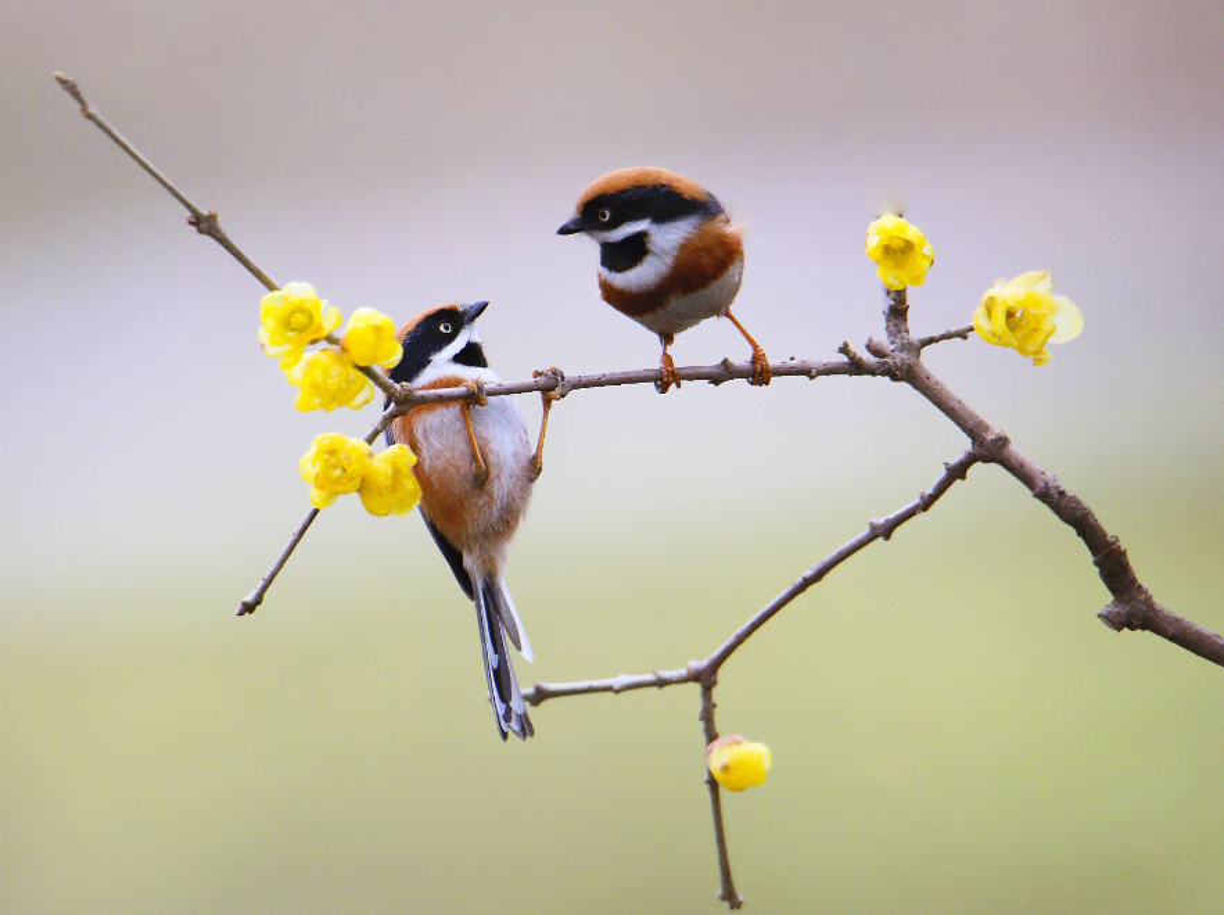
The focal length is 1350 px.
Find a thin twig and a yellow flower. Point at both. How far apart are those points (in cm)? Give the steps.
Thin twig: at (772, 606), depth ≈ 34.3 cm
Yellow flower: at (1027, 316), depth ≈ 31.6 cm
Gap across the image ≈ 9.1 cm
Depth gap = 34.3 - 31.6 = 2.7 cm
Distance = √(gap across the image² + depth gap²) = √(9.1² + 2.7²) = 9.5 cm
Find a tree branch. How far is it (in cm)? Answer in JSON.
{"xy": [201, 219], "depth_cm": 28.1}
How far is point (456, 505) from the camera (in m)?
0.494
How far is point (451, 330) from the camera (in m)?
0.474
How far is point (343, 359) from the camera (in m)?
0.297
